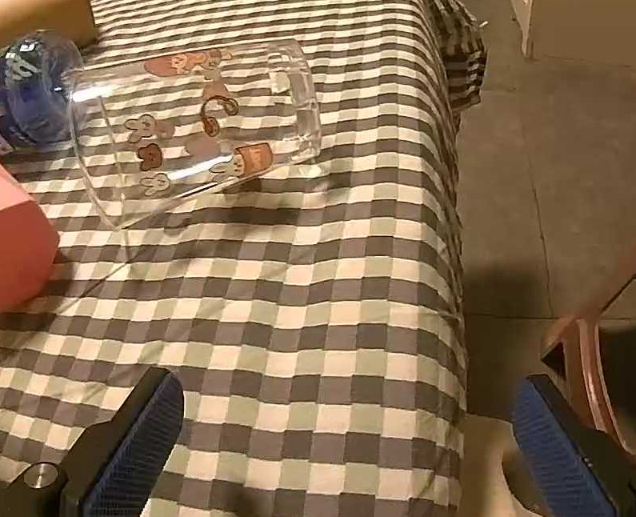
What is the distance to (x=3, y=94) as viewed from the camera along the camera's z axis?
22.8cm

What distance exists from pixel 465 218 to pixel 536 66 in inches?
22.33

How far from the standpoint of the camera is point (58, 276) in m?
0.20

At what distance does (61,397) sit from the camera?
0.539 feet

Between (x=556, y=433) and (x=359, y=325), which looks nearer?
(x=556, y=433)

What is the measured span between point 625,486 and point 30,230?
21.7cm

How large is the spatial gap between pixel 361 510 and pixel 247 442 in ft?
0.13

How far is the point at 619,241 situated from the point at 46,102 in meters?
0.86

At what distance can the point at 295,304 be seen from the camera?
0.569 ft

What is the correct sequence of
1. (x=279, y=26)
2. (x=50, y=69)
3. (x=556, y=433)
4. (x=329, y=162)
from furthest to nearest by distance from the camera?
(x=279, y=26), (x=50, y=69), (x=329, y=162), (x=556, y=433)

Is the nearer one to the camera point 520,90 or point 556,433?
point 556,433

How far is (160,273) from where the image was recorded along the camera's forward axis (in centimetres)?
19.4

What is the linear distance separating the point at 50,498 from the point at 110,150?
13.4 cm

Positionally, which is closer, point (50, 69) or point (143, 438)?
point (143, 438)

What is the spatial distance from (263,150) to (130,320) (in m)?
0.09

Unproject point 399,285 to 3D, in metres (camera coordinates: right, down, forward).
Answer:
(0.028, 0.009, 0.170)

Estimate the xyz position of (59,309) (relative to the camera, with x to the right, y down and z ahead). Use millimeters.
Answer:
(-112, 22, 191)

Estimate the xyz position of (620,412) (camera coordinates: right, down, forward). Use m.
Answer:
(0.425, 0.223, 0.580)

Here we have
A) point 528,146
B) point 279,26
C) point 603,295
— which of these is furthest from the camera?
point 528,146

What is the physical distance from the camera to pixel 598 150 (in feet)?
2.91

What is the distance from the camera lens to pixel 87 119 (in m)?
0.17

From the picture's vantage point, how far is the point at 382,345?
0.16m

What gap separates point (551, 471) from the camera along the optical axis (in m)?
0.09
